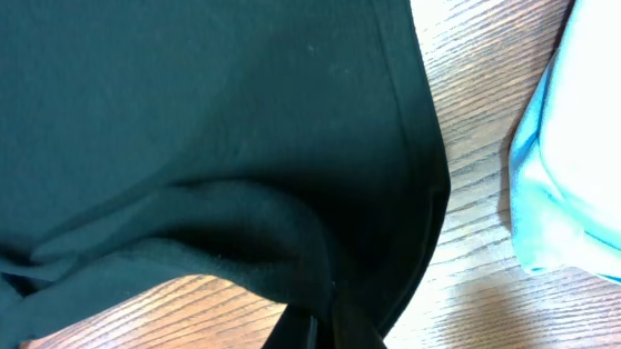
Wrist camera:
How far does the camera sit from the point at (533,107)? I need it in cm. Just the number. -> 17.6
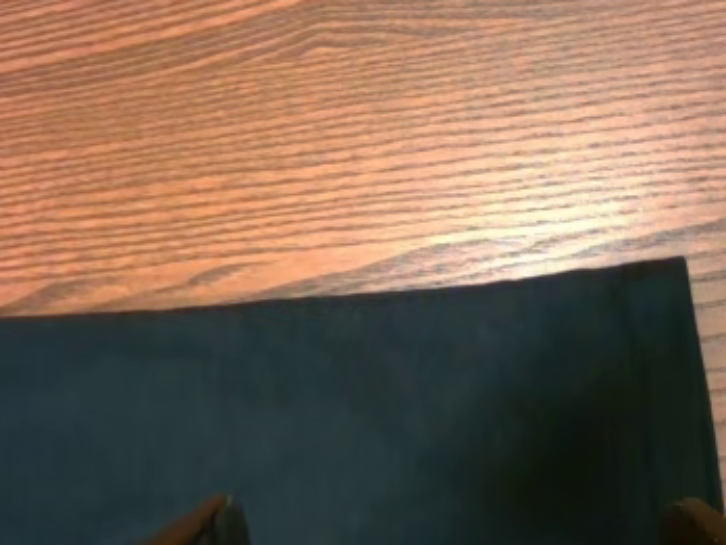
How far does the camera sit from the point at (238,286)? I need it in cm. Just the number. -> 27.2
